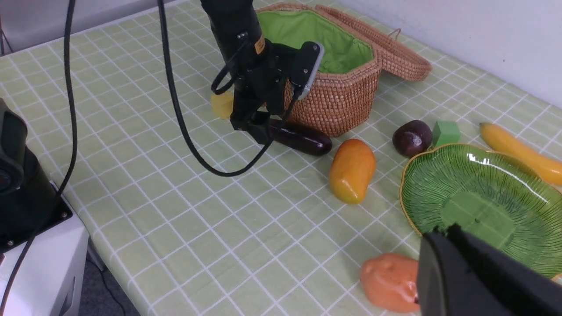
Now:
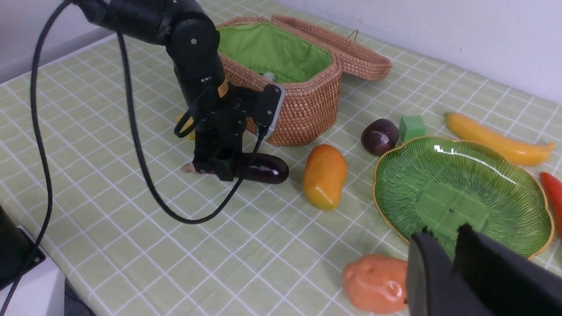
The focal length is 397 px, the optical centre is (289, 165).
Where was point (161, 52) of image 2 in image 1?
[202, 29]
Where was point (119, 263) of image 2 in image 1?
[142, 229]
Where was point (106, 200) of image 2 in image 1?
[136, 167]
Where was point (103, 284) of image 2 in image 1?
[125, 247]
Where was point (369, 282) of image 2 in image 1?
[387, 279]
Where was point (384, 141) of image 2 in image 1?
[417, 143]
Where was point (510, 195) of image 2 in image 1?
[539, 213]
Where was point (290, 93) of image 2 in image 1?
[327, 83]
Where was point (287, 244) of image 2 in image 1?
[307, 232]
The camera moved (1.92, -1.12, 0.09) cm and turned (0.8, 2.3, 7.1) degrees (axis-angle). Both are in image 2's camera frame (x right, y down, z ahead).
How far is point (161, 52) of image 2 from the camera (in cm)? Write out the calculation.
Match in image 1: (202, 29)
Lens distortion: small
Corrected for the turn = (202, 29) rotated by (-0.8, -2.3, -7.1) degrees = (170, 47)
Shift in x = 170 - 161 = 9 px, too small to triangulate
Estimated depth ≈ 94.0 cm
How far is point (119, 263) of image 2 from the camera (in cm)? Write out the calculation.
Match in image 1: (142, 229)
Lens distortion: small
Corrected for the turn = (142, 229) rotated by (-0.8, -2.3, -7.1) degrees = (133, 255)
Shift in x = 133 - 119 = 14 px
Pixels from centre = 133 - 289 = -156 px
Depth = (focal length × move right - pixels from centre × move ahead) / shift = (397 × 1.92 - (-156) × 0.09) / 14 = (762.24 - (-14.04)) / 14 = 776.28 / 14 = 55.4 cm
